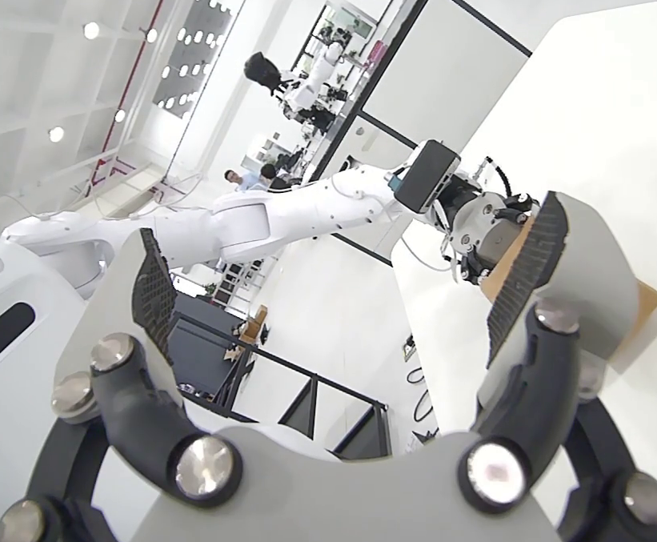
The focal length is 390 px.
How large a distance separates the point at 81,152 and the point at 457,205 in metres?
6.128

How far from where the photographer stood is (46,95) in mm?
4248

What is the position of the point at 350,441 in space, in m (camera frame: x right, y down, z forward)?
(0.096, 0.768, 1.895)

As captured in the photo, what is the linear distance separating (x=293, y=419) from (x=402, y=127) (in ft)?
4.059

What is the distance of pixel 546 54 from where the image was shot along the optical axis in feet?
2.047

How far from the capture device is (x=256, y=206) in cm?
58.0

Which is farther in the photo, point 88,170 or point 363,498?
point 88,170

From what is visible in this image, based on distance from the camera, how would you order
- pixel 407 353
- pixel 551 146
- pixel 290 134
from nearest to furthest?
1. pixel 551 146
2. pixel 407 353
3. pixel 290 134

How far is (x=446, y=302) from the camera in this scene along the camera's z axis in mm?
598

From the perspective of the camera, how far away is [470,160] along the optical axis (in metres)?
0.722

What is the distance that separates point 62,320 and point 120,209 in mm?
5738

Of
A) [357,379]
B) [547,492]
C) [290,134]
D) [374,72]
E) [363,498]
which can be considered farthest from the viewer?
[290,134]

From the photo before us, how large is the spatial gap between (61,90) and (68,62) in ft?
1.147

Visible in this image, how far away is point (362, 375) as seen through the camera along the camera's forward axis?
87.15 inches

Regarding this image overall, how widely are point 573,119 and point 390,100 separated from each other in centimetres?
56.5

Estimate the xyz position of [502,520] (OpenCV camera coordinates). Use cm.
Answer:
(2.4, 3.5, 5.8)

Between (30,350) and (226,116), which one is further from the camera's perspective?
(226,116)

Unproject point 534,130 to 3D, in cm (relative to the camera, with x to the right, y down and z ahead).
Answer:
(32.8, -22.3, 56.9)

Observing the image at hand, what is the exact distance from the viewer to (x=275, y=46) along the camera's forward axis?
16.823ft

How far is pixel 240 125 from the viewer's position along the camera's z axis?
17.453 ft

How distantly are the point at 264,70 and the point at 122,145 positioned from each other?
4188 millimetres

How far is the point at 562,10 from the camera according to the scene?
1.737 metres

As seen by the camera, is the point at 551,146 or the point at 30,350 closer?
the point at 30,350
